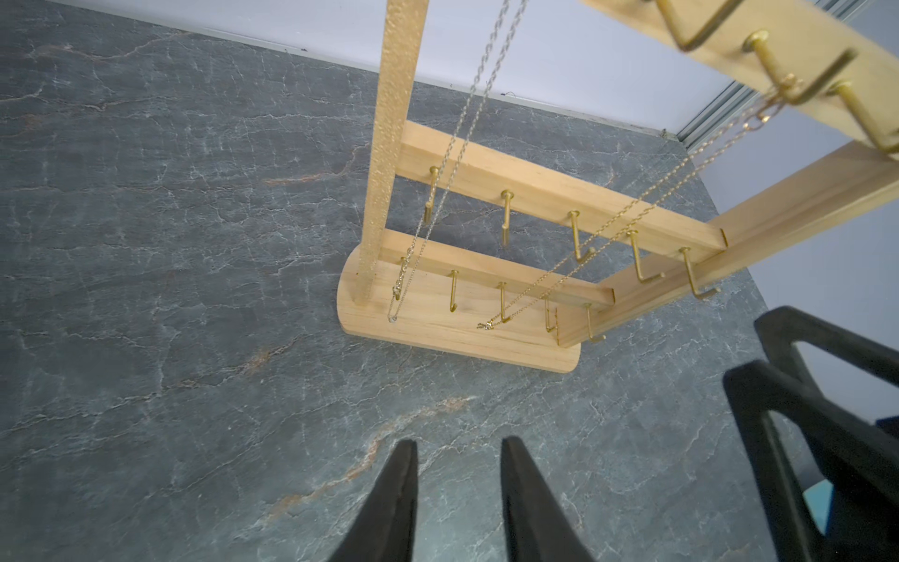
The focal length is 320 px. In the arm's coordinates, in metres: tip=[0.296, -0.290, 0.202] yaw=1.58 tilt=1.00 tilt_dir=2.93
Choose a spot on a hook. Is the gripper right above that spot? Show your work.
Hook: at (685, 250)
Where the gripper would land: (376, 458)
Error right in the picture ≈ 0.151 m
Error up in the picture ≈ 0.104 m
Picture right, in the arm's axes = (cos(yaw), sin(yaw)) = (cos(1.58), sin(1.58)) = (-0.009, 1.000)
Picture up, in the arm's axes = (-sin(yaw), cos(yaw)) = (-1.000, -0.009)
Move = error right × picture right + error up × picture up = 0.151 × (-0.009, 1.000) + 0.104 × (-1.000, -0.009) = (-0.105, 0.150) m
New position = tip + move = (0.296, -0.290) + (-0.105, 0.150) = (0.191, -0.140) m
Distance to move = √((-0.105)² + 0.150²) = 0.183 m
Lined up (within 0.02 m)? 0.183 ≥ 0.02, so no
